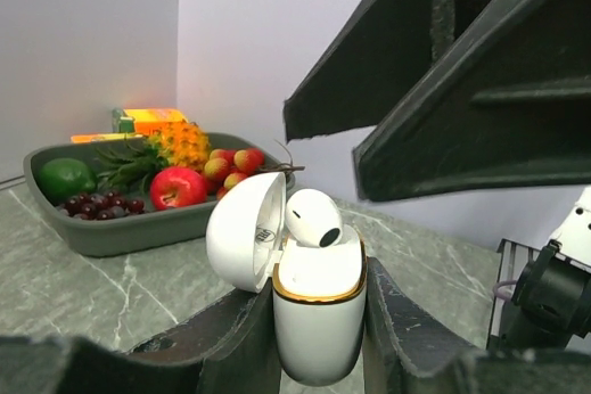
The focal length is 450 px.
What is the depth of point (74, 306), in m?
0.478
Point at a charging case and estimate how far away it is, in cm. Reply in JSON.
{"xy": [319, 282], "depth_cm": 10.2}
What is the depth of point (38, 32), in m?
0.660
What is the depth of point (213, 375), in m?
0.064
